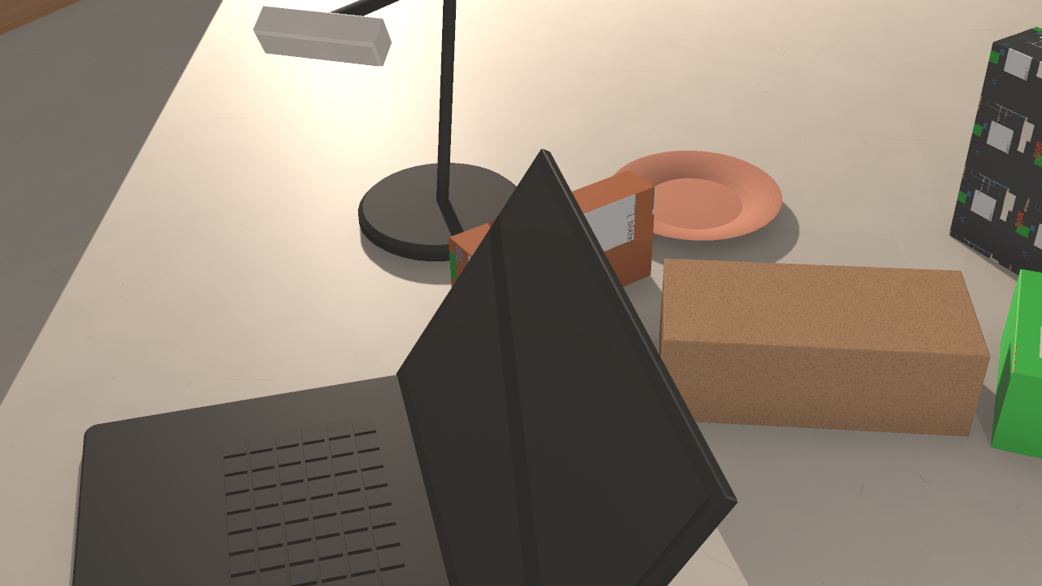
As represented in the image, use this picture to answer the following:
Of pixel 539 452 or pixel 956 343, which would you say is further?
pixel 956 343

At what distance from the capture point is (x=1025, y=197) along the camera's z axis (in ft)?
3.360

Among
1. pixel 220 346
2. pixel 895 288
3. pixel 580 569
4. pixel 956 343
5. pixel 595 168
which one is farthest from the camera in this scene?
pixel 595 168

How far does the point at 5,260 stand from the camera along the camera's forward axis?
1107mm

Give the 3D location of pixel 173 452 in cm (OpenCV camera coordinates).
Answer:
(-25.3, 11.6, 87.6)

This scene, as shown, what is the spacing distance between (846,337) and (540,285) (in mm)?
235

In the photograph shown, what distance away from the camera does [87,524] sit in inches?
32.30

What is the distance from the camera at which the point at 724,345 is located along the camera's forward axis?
2.839 feet

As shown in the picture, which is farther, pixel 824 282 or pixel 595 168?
pixel 595 168

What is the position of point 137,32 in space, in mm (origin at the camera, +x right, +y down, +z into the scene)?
(-483, -328, 1519)

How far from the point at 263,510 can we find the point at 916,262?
61.4 centimetres

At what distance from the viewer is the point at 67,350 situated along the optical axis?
996mm

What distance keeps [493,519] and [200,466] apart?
0.242m

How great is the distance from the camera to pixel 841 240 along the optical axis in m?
1.109

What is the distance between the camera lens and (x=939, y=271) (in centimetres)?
93.2

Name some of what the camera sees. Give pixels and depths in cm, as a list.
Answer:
- box [823,346]: 85.9 cm

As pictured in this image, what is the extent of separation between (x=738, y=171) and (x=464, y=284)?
40.9 cm

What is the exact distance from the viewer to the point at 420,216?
1.122 metres
